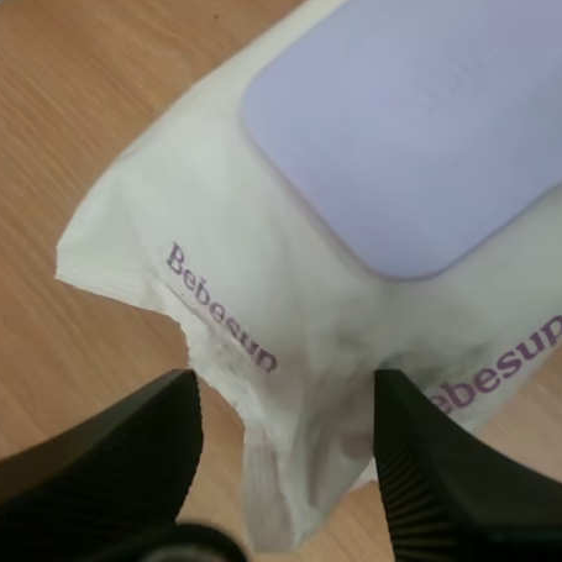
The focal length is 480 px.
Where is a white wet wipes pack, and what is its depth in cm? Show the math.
Location: (213, 227)
Edges: (301, 7), (555, 346)
Span in pixels = sqrt((555 - 301)^2 + (346 - 7)^2) = 424 px
Actual span: about 11.4 cm
Distance from the camera = focal length * actual span / span in pixels = 480 * 11.4 / 424 = 12.9 cm
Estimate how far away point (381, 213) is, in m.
0.11
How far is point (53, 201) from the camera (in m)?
0.21
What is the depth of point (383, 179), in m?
0.11
